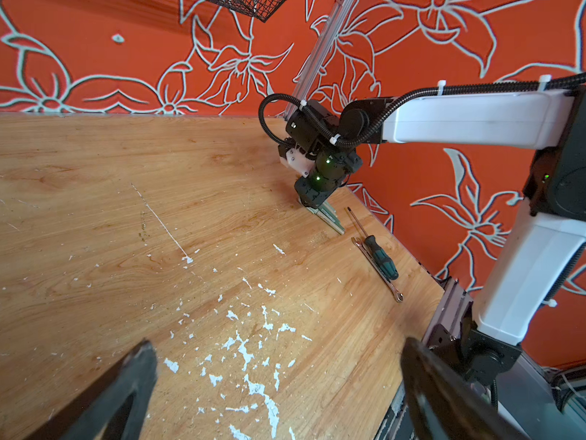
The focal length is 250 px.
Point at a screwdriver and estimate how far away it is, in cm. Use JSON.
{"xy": [386, 266], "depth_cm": 56.6}
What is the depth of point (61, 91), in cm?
47.8
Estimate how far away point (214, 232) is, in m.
0.453
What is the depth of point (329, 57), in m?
0.809
